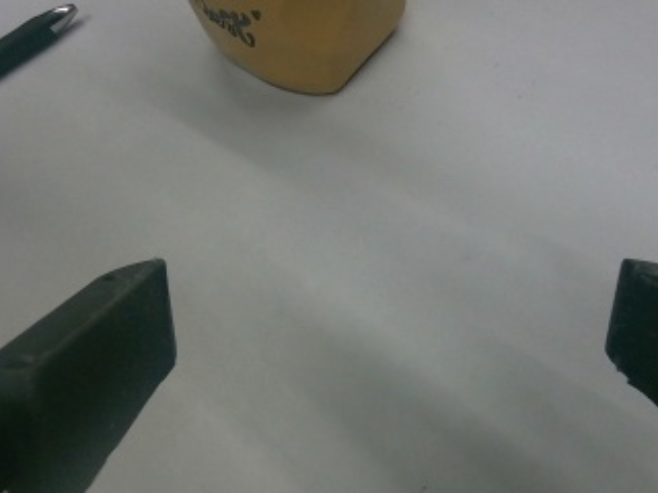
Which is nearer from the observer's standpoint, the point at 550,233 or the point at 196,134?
the point at 550,233

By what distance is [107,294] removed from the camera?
7.2cm

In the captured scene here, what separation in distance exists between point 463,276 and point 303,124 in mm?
83

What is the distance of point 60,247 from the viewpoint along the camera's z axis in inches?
6.71

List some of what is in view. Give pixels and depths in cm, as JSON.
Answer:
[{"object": "white table", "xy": [447, 206], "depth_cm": 14.2}]

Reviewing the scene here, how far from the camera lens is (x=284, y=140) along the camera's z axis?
0.551ft

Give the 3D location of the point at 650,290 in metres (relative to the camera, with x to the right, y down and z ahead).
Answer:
(0.055, 0.008, 0.074)

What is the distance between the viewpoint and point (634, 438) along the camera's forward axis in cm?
10.5

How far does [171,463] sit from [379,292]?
0.077 m

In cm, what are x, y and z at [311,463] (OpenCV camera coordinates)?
(-0.5, 5.8, 12.0)

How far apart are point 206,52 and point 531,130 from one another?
140mm

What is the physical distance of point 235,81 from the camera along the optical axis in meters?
0.187

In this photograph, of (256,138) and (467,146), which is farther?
(256,138)

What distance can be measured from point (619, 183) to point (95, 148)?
0.195m

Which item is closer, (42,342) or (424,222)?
(42,342)

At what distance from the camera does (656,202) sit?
0.416 ft

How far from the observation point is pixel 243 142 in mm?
172

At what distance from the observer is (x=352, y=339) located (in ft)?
0.431
